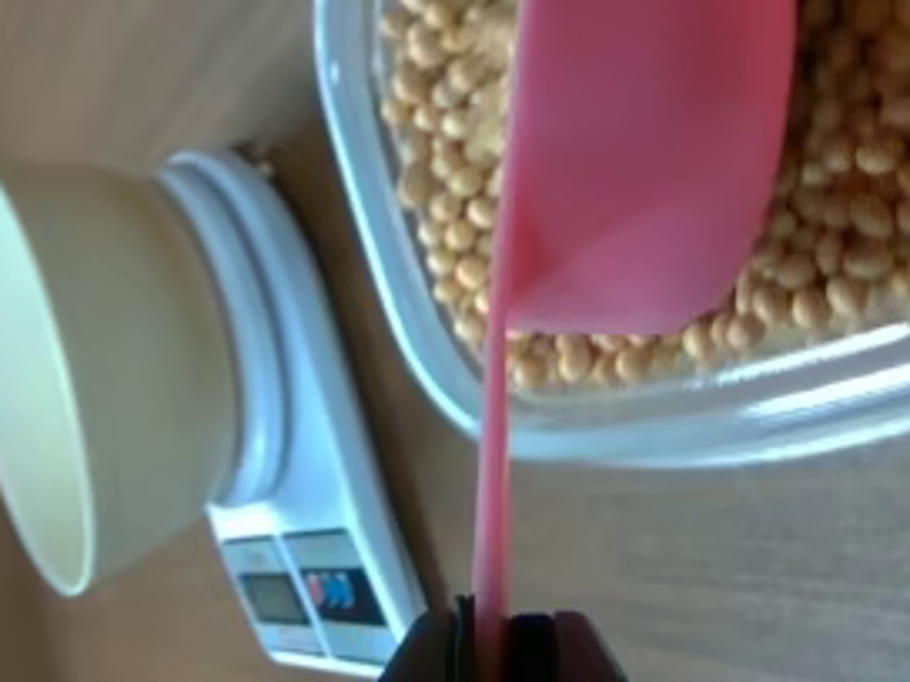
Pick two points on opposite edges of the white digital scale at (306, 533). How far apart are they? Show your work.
Real size ≈ 21.1 cm
Opposite edges: (187, 156), (352, 672)
Apparent size = √((352 - 187)² + (672 - 156)²) = 542 px
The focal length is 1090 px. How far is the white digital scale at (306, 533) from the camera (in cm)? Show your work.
Depth = focal length · real size / apparent size = 1090 · 21.1 / 542 = 42.4 cm
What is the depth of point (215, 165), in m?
0.412
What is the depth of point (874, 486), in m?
0.224
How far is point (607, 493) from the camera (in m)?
0.297
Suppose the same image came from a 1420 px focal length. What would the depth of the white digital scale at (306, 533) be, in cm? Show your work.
Depth = focal length · real size / apparent size = 1420 · 21.1 / 542 = 55.3 cm
